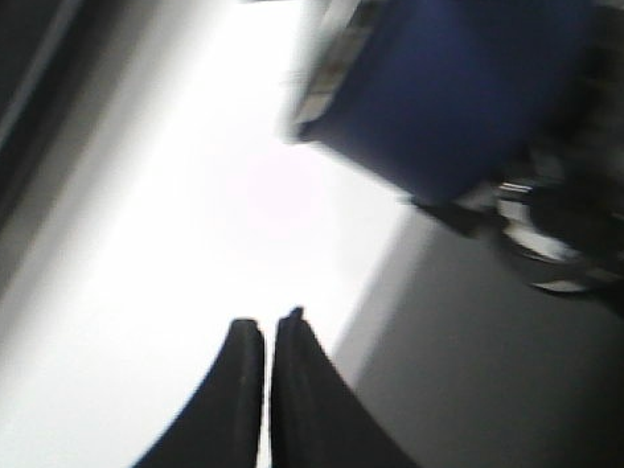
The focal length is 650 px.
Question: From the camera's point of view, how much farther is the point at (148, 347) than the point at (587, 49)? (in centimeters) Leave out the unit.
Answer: 30.0

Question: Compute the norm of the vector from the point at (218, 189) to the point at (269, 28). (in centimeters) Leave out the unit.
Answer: 15.3

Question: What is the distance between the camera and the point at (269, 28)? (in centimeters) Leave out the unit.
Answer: 57.5

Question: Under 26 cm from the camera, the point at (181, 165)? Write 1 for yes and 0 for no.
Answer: 0

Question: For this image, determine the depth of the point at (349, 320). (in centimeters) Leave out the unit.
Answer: 60.3

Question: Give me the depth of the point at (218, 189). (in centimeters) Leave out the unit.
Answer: 57.6

